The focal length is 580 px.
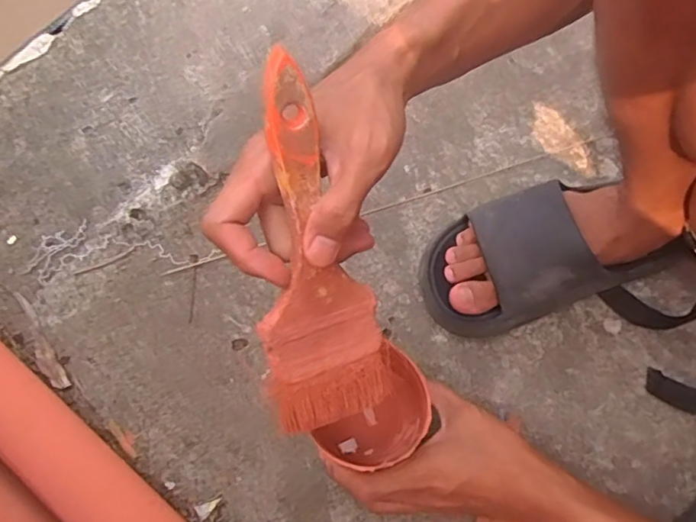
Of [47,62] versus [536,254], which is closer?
[536,254]

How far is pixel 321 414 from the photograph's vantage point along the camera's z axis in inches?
12.65

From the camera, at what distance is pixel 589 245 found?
0.480 metres

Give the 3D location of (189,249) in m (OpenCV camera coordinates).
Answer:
(-0.158, -0.012, 0.576)

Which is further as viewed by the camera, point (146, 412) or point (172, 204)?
point (172, 204)

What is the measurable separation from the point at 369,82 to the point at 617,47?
116 mm

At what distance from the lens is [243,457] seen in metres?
0.509

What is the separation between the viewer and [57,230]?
577mm

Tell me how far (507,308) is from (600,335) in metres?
0.112

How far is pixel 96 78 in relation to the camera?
0.639 meters

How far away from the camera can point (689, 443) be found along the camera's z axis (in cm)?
50.6

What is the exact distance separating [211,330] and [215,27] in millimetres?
352

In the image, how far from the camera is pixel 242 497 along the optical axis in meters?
0.495

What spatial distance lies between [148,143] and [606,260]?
0.463 metres

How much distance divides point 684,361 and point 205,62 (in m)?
0.574

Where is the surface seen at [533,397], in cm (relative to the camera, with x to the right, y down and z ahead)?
(16.6, 12.3, 52.0)

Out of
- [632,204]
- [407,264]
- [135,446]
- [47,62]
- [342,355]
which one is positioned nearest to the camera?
[342,355]

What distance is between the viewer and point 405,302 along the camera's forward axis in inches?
21.78

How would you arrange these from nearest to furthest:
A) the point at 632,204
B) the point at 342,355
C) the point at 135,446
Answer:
the point at 342,355 < the point at 632,204 < the point at 135,446

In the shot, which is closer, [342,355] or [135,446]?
[342,355]

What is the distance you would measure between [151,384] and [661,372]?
18.38 inches

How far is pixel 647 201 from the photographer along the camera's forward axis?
0.428m

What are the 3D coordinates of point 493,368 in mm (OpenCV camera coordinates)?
(133, 99, 530)
